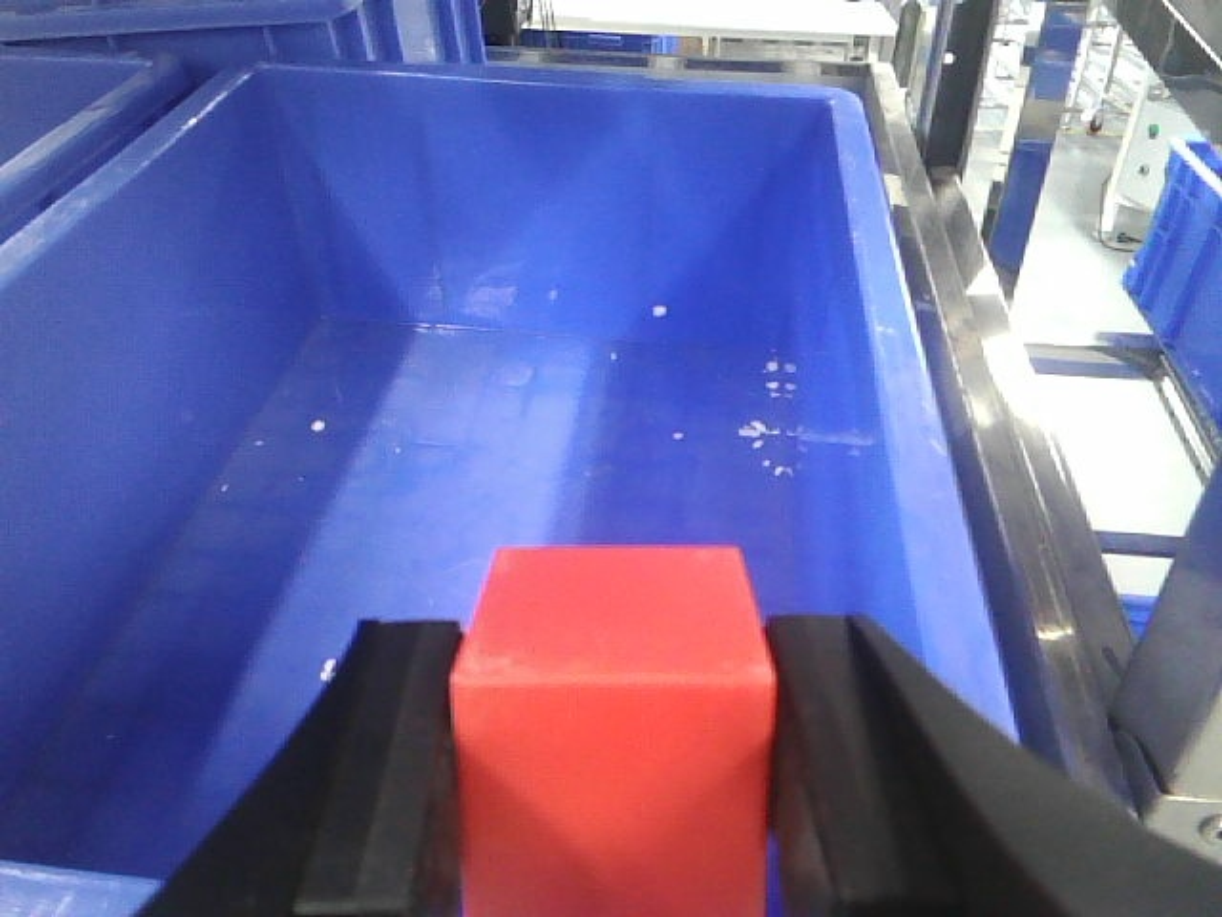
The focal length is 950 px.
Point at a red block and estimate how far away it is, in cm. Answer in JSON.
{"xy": [615, 669], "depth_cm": 9.3}
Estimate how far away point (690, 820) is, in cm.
9.8
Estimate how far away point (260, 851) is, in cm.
7.3
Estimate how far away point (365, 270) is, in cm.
60.2
